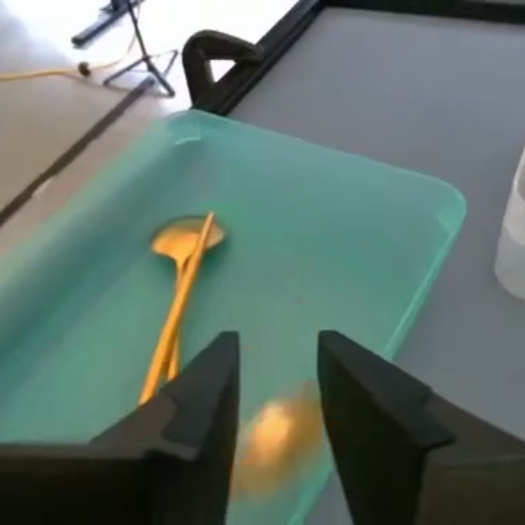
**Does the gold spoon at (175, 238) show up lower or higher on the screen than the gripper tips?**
higher

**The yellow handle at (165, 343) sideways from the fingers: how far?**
left: 48 millimetres

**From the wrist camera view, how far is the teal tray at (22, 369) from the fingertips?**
209 millimetres

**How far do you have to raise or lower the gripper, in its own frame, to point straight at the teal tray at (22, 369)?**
down: 91 millimetres

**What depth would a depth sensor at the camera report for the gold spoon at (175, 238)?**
300 millimetres

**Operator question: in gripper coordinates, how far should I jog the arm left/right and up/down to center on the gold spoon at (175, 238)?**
left: 47 millimetres, down: 30 millimetres

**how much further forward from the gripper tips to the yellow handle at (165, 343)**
135 millimetres

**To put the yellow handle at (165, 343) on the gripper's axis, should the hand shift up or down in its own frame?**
down

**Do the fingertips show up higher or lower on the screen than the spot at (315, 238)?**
lower

